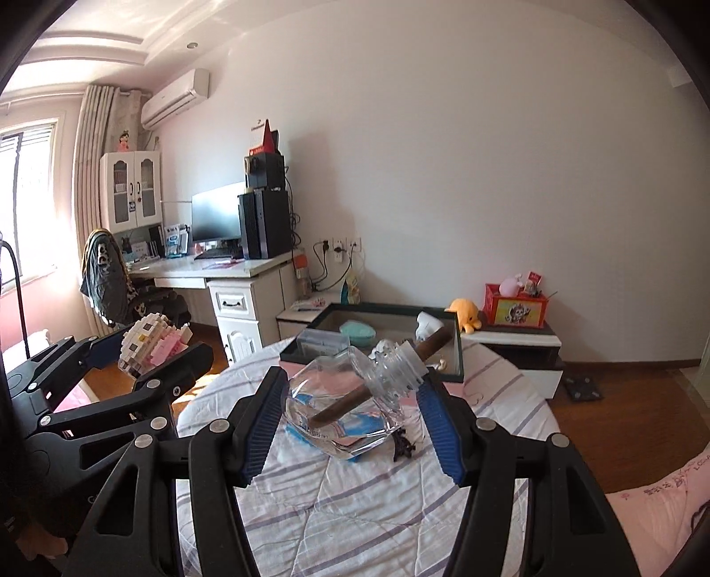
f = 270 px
[request] Report the depth value at the surface at (416, 254). Give it in feet.
[reply] Roughly 4.8 feet
[request] Report the depth value at the surface at (146, 267). Give it in feet.
[reply] Roughly 5.3 feet
[request] Report the depth value at the surface at (314, 243). Give it in feet.
[reply] Roughly 5.3 feet
[request] Report the depth value at the surface at (391, 292). Give it in feet.
[reply] Roughly 5.2 feet
[request] Report the depth value at the surface at (136, 416). Give it in feet.
[reply] Roughly 0.3 feet
